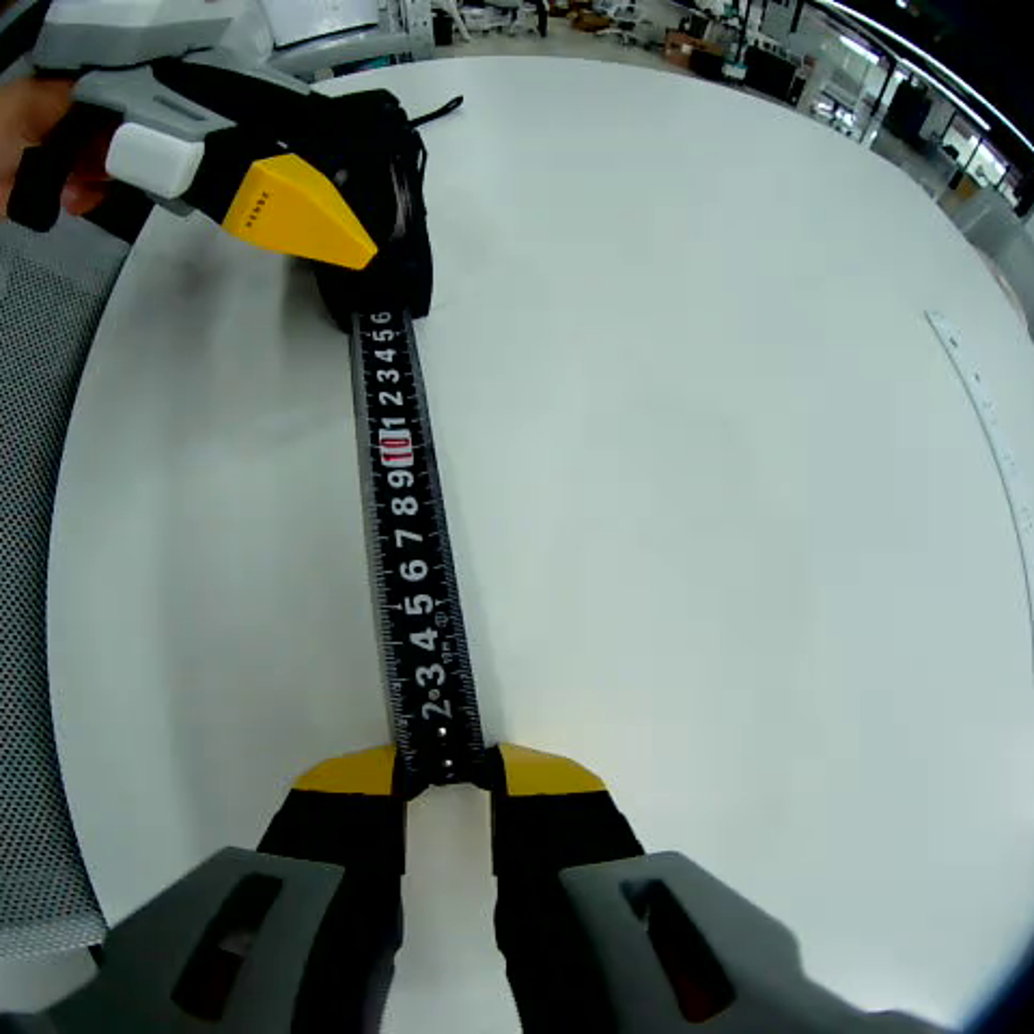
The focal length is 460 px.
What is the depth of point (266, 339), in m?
0.176
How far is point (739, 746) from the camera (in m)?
0.121
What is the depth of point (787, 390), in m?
0.156
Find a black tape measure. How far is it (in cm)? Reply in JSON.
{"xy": [429, 679], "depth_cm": 11.7}
